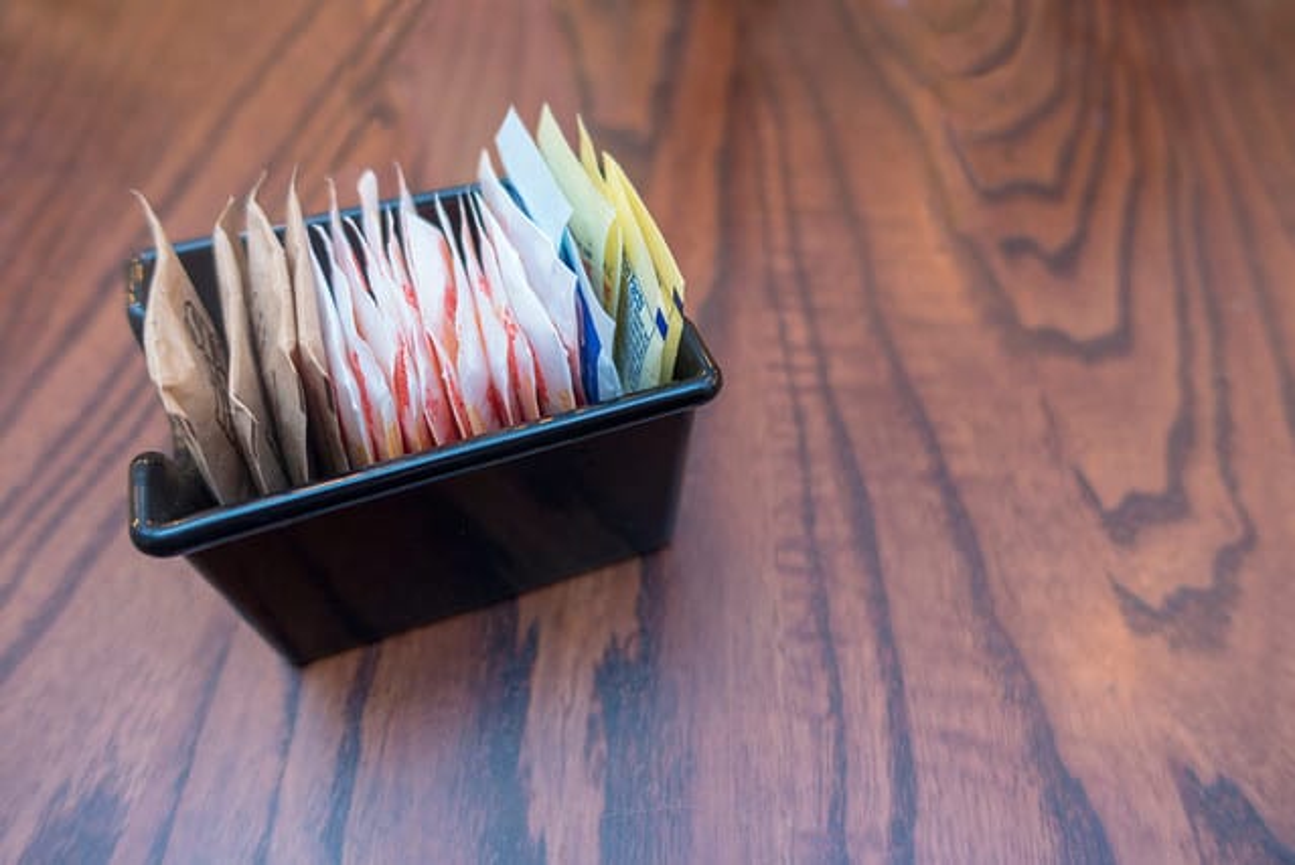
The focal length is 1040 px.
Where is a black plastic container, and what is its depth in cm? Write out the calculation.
Position in the image: (424, 507)
Edge pixels: (136, 543), (683, 470)
Apparent size = √((683 - 136)² + (543 - 470)²) = 552 px
Physical size ≈ 11.0 cm
Depth = focal length · physical size / apparent size = 1040 · 11.0 / 552 = 20.7 cm
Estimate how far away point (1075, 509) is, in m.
0.26
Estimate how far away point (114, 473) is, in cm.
26.3
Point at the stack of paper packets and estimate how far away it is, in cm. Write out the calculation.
Position in the image: (412, 319)
Edge pixels: (157, 383), (667, 250)
Apparent size = √((667 - 157)² + (383 - 250)²) = 527 px
Physical size ≈ 10.5 cm
Depth = focal length · physical size / apparent size = 1040 · 10.5 / 527 = 20.7 cm
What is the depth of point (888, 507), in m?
0.26
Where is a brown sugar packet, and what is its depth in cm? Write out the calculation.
Position in the image: (189, 371)
Edge pixels: (136, 193), (230, 501)
Apparent size = √((230 - 136)² + (501 - 193)²) = 322 px
Physical size ≈ 6.0 cm
Depth = focal length · physical size / apparent size = 1040 · 6.0 / 322 = 19.4 cm
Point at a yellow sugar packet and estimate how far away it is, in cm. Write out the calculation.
Position in the image: (637, 296)
Edge pixels: (615, 161), (647, 385)
Apparent size = √((647 - 615)² + (385 - 161)²) = 226 px
Physical size ≈ 4.5 cm
Depth = focal length · physical size / apparent size = 1040 · 4.5 / 226 = 20.7 cm
